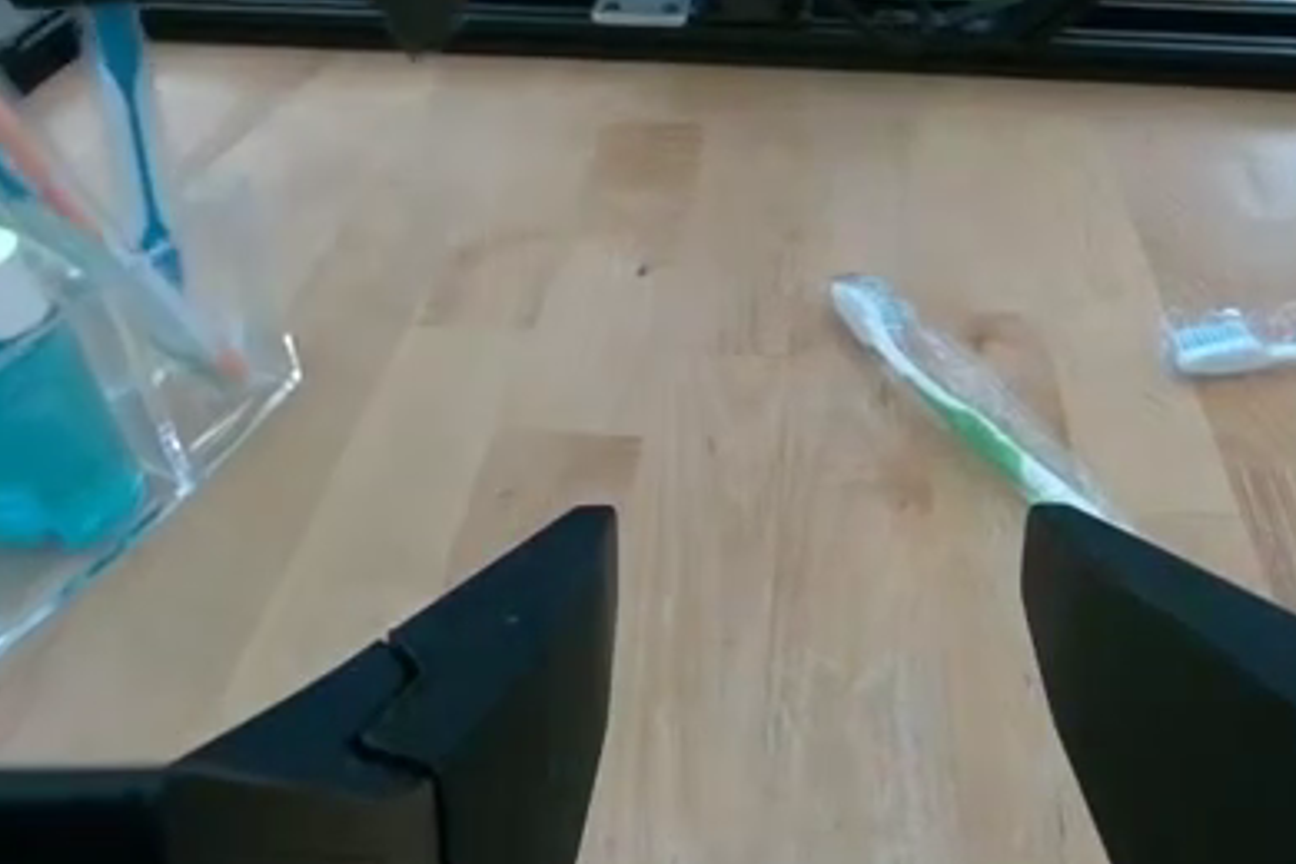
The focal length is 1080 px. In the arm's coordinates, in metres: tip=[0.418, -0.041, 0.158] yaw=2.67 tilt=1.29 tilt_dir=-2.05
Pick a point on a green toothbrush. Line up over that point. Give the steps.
Green toothbrush: pixel (975, 423)
Going straight down, the gripper lands: below the picture
Offset right in the picture ≈ 0.076 m
Offset up in the picture ≈ 0.192 m
Picture right, in the arm's axes = (cos(yaw), sin(yaw)) = (cos(2.67), sin(2.67)) = (-0.891, 0.454)
Picture up, in the arm's axes = (-sin(yaw), cos(yaw)) = (-0.454, -0.891)
Move = offset right × picture right + offset up × picture up = 0.076 × (-0.891, 0.454) + 0.192 × (-0.454, -0.891) = (-0.155, -0.137) m
Target = tip + move = (0.418, -0.041) + (-0.155, -0.137) = (0.263, -0.178) m
Distance to move = √((-0.155)² + (-0.137)²) = 0.207 m
Lined up already (within 0.02 m)? 0.207 ≥ 0.02, so no
